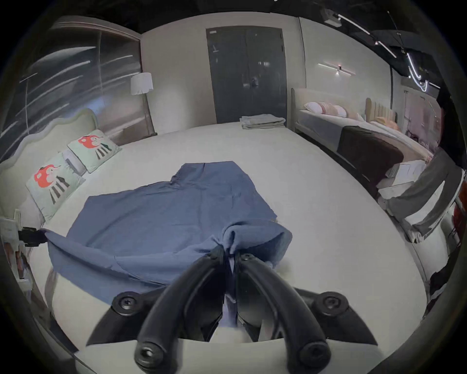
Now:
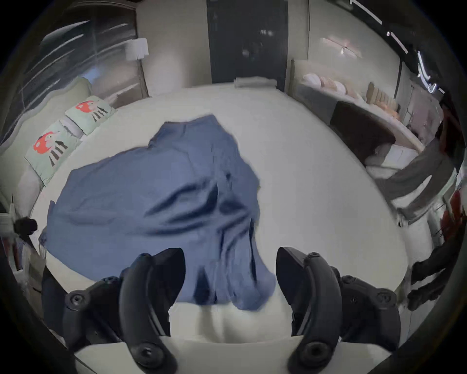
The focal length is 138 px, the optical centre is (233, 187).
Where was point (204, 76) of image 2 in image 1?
[207, 112]
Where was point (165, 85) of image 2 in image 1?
[171, 122]
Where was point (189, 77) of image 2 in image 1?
[194, 114]
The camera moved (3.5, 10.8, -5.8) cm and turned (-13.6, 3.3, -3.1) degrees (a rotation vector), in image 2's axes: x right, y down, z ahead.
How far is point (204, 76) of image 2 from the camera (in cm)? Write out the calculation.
In image 1: (207, 112)
Lens distortion: too large to triangulate
Estimated depth ~ 202.6 cm
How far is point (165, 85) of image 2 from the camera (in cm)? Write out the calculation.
In image 1: (171, 122)
Lens distortion: too large to triangulate
Estimated depth ~ 198.4 cm
